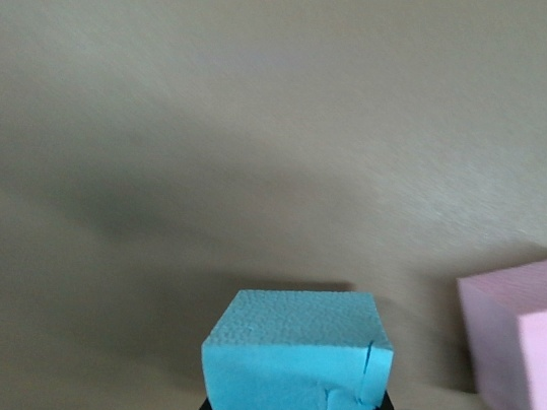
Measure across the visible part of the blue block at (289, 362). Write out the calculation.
Real span ≈ 5.8 cm
Edge pixels: (204, 344), (386, 383)
Span in the image = √((386 - 204)² + (383 - 344)²) = 186 px
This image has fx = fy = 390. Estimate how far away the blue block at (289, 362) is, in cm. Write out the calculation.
Depth = focal length · real span / span in the image = 390 · 5.8 / 186 = 12.2 cm
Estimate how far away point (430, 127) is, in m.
0.183
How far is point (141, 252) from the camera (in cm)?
18.8
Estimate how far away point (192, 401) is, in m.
0.199
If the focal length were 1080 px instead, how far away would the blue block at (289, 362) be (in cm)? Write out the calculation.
Depth = focal length · real span / span in the image = 1080 · 5.8 / 186 = 33.7 cm
